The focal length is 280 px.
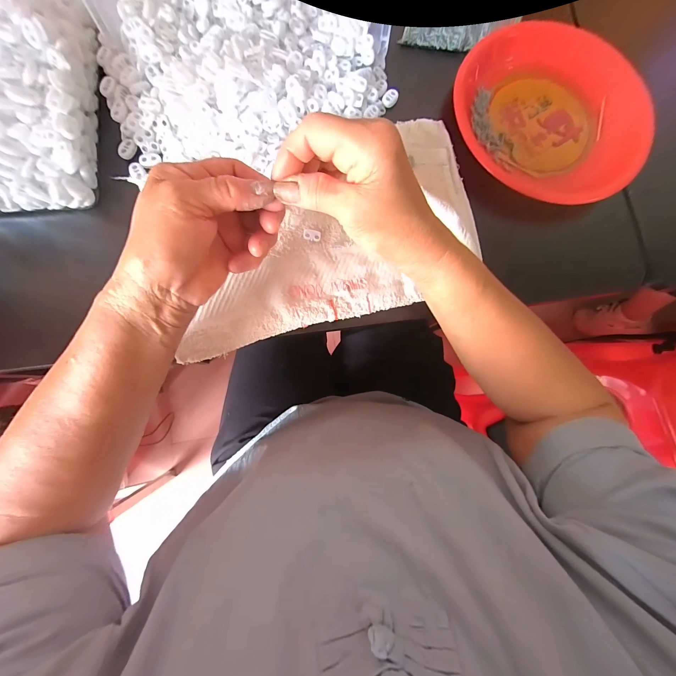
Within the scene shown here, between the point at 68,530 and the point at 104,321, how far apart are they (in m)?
0.171

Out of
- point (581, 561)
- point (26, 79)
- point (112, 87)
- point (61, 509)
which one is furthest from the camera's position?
point (112, 87)

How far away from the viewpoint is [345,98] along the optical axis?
0.318 metres

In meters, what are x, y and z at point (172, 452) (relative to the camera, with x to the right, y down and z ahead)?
(-0.560, 0.386, 0.959)

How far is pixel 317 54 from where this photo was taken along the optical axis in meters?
0.315

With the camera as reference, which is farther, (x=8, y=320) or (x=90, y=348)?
(x=8, y=320)

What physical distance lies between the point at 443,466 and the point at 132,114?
1.530ft

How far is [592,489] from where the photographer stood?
0.191 meters

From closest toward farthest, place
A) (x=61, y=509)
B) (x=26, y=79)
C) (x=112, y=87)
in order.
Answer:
(x=61, y=509)
(x=26, y=79)
(x=112, y=87)

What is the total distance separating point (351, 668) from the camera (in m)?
0.141

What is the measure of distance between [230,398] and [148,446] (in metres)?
0.666

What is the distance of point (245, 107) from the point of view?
30.0 cm

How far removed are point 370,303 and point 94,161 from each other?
32.6 centimetres

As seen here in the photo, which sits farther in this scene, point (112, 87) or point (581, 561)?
point (112, 87)

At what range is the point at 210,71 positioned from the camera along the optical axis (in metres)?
0.295

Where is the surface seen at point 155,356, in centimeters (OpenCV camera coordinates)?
(-13.9, 1.4, 21.6)

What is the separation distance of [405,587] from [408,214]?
0.229m

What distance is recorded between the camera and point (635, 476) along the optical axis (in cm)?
19.0

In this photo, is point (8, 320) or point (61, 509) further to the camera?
point (8, 320)

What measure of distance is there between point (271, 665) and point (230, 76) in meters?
0.465

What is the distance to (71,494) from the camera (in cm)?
21.3

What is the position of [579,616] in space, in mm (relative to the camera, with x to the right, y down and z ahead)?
(122, 140, 143)

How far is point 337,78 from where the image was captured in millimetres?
324
